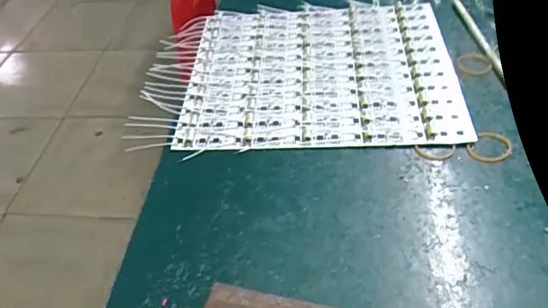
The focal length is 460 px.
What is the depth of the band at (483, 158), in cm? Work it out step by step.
Edges: (465, 147), (512, 147)
Physical size ≈ 3.3 cm
Size in the image = 512 - 465 = 47 px
Depth = focal length · physical size / size in the image = 460 · 3.3 / 47 = 32.3 cm
